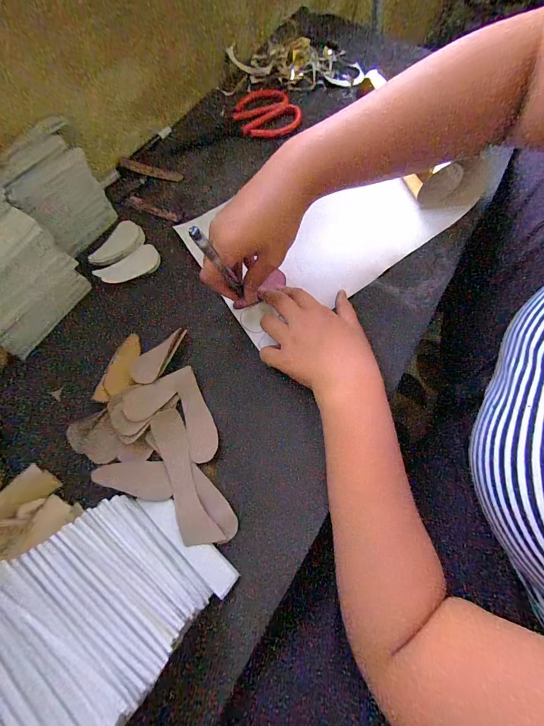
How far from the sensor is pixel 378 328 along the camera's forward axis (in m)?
0.350

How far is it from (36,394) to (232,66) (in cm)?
55.0

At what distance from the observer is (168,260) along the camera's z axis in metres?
0.361

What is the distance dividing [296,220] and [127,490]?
0.275 metres

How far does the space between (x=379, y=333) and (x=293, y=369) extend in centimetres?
13.4

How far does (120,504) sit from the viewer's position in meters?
0.245

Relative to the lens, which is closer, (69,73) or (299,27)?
(69,73)

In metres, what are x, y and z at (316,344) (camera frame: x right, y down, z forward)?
(0.040, -0.016, 0.272)

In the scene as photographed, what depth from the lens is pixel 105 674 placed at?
0.522ft

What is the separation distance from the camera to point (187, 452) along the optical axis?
277 mm

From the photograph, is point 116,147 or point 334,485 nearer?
point 334,485

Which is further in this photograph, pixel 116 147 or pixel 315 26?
pixel 315 26

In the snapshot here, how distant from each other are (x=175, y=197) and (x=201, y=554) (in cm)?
41.2

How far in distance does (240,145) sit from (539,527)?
526 millimetres

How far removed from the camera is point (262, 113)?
0.450 m

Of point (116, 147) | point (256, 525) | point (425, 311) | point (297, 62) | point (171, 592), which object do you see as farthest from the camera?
point (297, 62)

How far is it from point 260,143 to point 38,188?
0.289 meters

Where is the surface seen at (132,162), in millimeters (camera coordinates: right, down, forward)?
(-188, -270, 408)

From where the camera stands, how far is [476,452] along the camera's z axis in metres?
0.247

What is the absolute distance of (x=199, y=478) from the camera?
269mm

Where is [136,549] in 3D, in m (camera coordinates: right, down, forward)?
(-0.101, 0.140, 0.226)

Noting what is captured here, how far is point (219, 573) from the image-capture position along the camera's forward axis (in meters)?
0.240

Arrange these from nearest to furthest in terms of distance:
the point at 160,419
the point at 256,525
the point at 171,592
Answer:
the point at 171,592, the point at 256,525, the point at 160,419
